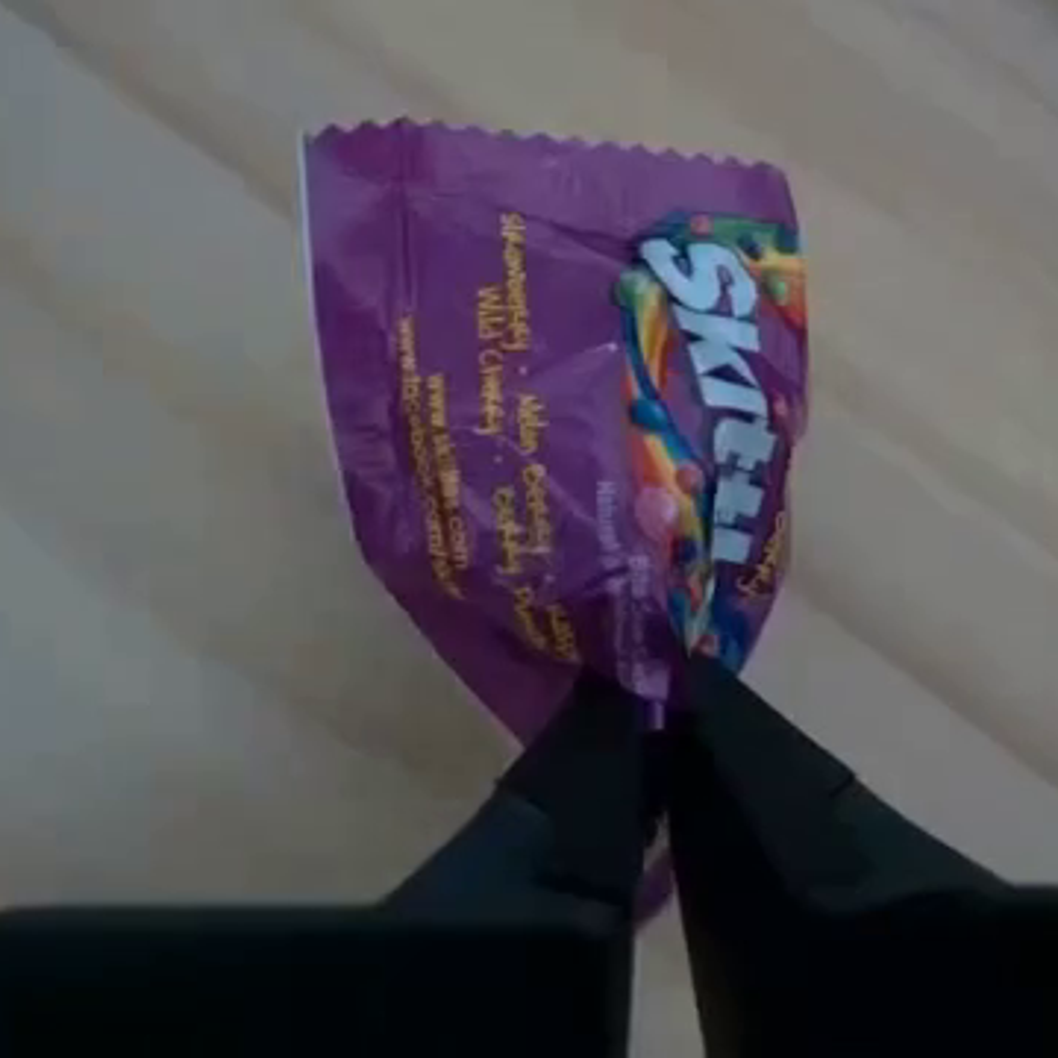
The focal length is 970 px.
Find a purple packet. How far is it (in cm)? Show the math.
Position in the image: (562, 280)
Endpoints: (549, 140), (575, 675)
Span in the image = √((575 - 549)² + (675 - 140)²) = 536 px
True span ≈ 5.8 cm
Depth = focal length × true span / span in the image = 970 × 5.8 / 536 = 10.5 cm
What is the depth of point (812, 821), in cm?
6.8
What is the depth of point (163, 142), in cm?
13.6
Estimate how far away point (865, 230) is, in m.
0.147
